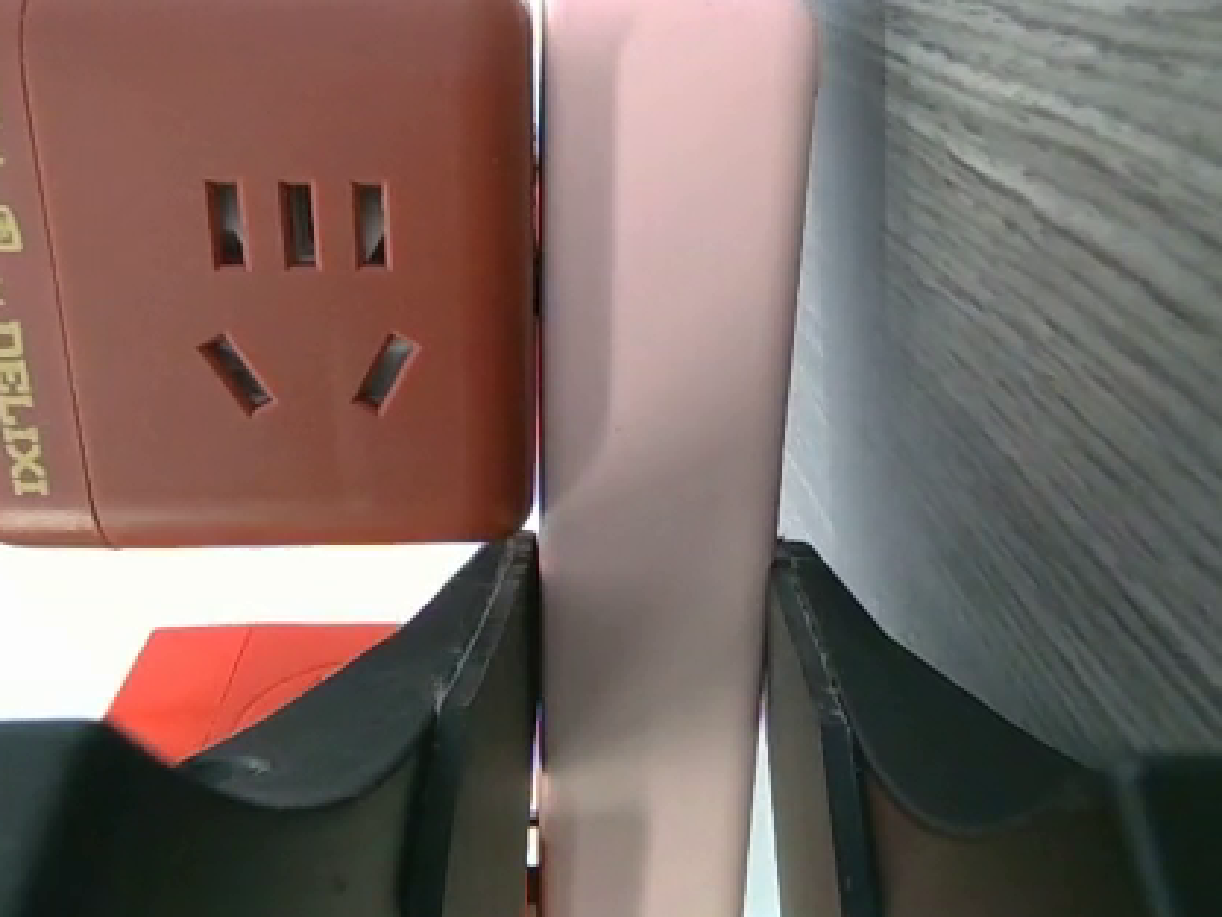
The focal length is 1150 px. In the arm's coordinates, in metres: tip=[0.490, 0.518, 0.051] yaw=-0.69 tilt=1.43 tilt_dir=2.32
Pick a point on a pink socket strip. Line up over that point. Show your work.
Pink socket strip: pixel (681, 80)
Spot straight below the gripper: (859, 532)
Gap right in the image ≈ -0.002 m
Gap up in the image ≈ 0.066 m
Image right, in the arm's axes = (cos(yaw), sin(yaw)) = (cos(-0.69), sin(-0.69)) = (0.771, -0.637)
Image up, in the arm's axes = (-sin(yaw), cos(yaw)) = (0.637, 0.771)
Move = gap right · image right + gap up · image up = -0.002 · (0.771, -0.637) + 0.066 · (0.637, 0.771) = (0.041, 0.052) m
New position = tip + move = (0.490, 0.518) + (0.041, 0.052) = (0.531, 0.570) m
Length of the move = √(0.041² + 0.052²) = 0.066 m
Lined up to begin with (within 0.02 m)? 0.066 ≥ 0.02, so no
